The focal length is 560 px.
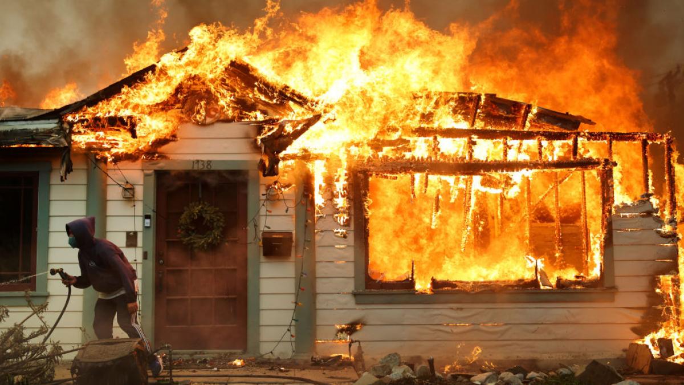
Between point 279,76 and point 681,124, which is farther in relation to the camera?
point 681,124

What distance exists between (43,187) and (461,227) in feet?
20.3

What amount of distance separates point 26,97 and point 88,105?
14524mm

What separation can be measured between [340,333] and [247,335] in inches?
52.8

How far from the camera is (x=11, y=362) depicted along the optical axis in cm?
604

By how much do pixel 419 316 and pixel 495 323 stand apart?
111 cm

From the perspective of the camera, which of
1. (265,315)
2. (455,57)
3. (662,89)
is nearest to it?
(265,315)

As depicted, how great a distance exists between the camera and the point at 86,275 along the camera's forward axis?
261 inches

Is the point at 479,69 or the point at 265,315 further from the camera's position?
the point at 479,69

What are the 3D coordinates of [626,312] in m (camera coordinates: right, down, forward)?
(4.13, 1.75, 8.15)

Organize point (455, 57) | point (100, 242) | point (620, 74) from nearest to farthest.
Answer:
point (100, 242) < point (455, 57) < point (620, 74)

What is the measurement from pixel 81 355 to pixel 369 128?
4.68m

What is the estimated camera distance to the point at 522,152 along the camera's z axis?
8461mm

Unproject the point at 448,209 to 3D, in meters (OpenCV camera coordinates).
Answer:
(1.81, 0.29, 9.57)

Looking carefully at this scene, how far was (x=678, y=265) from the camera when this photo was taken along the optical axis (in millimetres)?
8234

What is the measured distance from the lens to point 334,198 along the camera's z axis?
8.20m

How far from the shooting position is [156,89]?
7.96 m

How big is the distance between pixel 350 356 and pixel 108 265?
11.4 feet

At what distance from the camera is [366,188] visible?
322 inches

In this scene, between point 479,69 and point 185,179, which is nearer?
point 185,179

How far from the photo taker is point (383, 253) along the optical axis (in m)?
8.37

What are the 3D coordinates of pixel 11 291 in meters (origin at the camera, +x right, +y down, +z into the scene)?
(-4.75, 1.42, 8.06)

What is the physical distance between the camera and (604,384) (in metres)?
6.54
